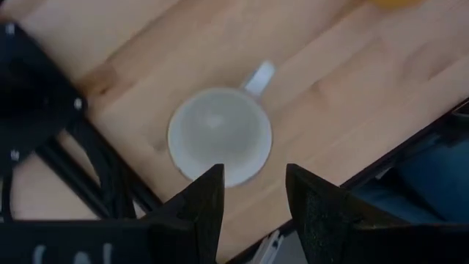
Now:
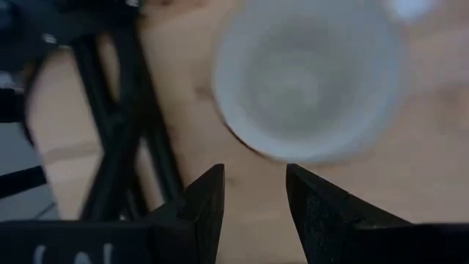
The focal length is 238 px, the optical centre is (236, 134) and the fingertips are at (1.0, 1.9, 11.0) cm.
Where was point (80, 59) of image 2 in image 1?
[48, 158]
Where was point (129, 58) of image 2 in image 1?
[93, 144]
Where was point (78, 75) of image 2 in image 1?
[51, 170]
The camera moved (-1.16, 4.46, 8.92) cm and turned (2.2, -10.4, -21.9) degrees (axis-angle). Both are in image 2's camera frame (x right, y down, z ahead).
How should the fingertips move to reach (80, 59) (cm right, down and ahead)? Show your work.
In image 1: (48, 158)
Lens distortion: small
Without the rotation = (48, 158) rotated by (-2.2, 10.4, 21.9) degrees = (112, 108)
Parallax in y = 108 − 59 = 49 px
Pixels from centre = 108 − 134 = -26 px
Depth = (focal length × move down − pixels from centre × move ahead) / parallax = (238 × 4.46 − (-26) × 8.92) / 49 = (1061.48 − (-231.92)) / 49 = 1293.4 / 49 = 26.4 cm
Right of the camera ≈ -17.5 cm
Down from the camera ≈ -8.4 cm
Offset = (right, down, depth) − fingertips = (-17.5, -8.4, 26.4) − (1.0, 1.9, 11.0) = (-18.5, -10.3, 15.4) cm
If I closed now, would that point be between the fingertips? no
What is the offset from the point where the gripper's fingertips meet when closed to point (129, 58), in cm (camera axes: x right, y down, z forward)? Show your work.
In image 1: (93, 144)
Lens distortion: small
Without the rotation = (93, 144) rotated by (-2.2, 10.4, 21.9) degrees = (150, 110)
Parallax in y = 110 − 58 = 52 px
Pixels from centre = 110 − 134 = -24 px
Depth = (focal length × move down − pixels from centre × move ahead) / parallax = (238 × 4.46 − (-24) × 8.92) / 52 = (1061.48 − (-214.08)) / 52 = 1275.56 / 52 = 24.5 cm
Right of the camera ≈ -11.1 cm
Down from the camera ≈ -7.9 cm
Offset = (right, down, depth) − fingertips = (-11.1, -7.9, 24.5) − (1.0, 1.9, 11.0) = (-12.1, -9.8, 13.5) cm
If I closed now, would that point be between the fingertips? no
